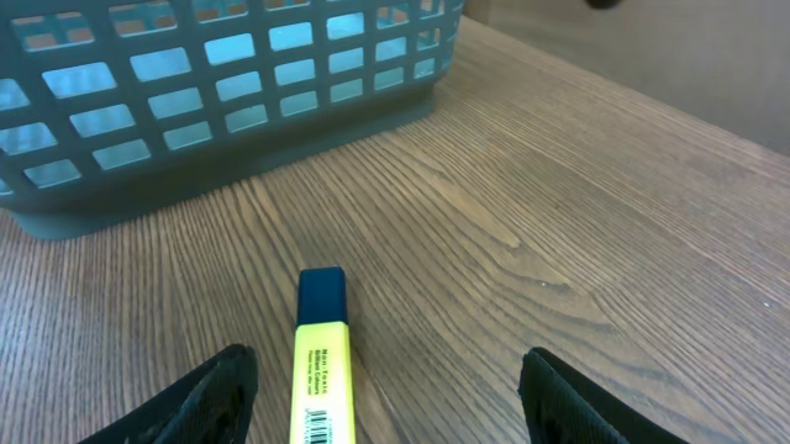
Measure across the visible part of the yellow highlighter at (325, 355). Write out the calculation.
True size ≈ 2.4 cm
Edge pixels: (294, 355), (349, 355)
Apparent size = 349 − 294 = 55 px
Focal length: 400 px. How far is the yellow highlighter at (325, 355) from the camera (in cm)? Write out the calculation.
Distance from the camera = focal length × true size / apparent size = 400 × 2.4 / 55 = 17.5 cm
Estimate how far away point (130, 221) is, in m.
0.260
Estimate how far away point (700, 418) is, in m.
0.171
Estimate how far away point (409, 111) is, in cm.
34.7
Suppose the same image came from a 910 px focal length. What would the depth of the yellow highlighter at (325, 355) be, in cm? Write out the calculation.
Distance from the camera = focal length × true size / apparent size = 910 × 2.4 / 55 = 39.7 cm
